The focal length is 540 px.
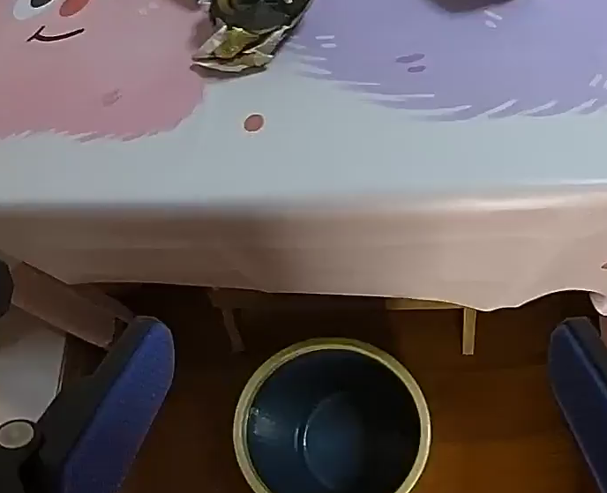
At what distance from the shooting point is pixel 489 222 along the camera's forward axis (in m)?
0.283

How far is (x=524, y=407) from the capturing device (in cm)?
79.7

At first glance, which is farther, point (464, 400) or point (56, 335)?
point (56, 335)

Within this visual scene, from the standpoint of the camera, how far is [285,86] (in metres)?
0.321

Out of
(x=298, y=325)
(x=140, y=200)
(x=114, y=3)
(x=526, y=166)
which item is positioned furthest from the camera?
(x=298, y=325)

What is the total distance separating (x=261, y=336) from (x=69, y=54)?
25.88 inches

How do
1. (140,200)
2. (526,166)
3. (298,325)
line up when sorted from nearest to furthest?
(526,166)
(140,200)
(298,325)

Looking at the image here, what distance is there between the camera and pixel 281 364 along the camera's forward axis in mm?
694

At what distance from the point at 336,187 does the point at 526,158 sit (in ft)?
0.335

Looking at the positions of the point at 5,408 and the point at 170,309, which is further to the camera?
the point at 170,309

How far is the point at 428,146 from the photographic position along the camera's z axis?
28.1cm

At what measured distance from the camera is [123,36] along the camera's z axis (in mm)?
384

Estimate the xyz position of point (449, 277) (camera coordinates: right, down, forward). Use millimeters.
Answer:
(95, 22, 348)

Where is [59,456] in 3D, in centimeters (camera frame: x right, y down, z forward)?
(-4.4, 3.9, 8.5)

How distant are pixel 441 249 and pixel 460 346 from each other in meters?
0.605

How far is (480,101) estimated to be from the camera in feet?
0.930

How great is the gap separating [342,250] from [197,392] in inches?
27.75

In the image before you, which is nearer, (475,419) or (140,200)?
(140,200)

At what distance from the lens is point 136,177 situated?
1.052ft

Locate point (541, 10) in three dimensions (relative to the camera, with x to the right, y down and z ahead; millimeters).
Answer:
(152, -150, 300)

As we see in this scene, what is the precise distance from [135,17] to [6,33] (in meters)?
0.164

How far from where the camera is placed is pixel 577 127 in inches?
10.31

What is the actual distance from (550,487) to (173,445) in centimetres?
63.8
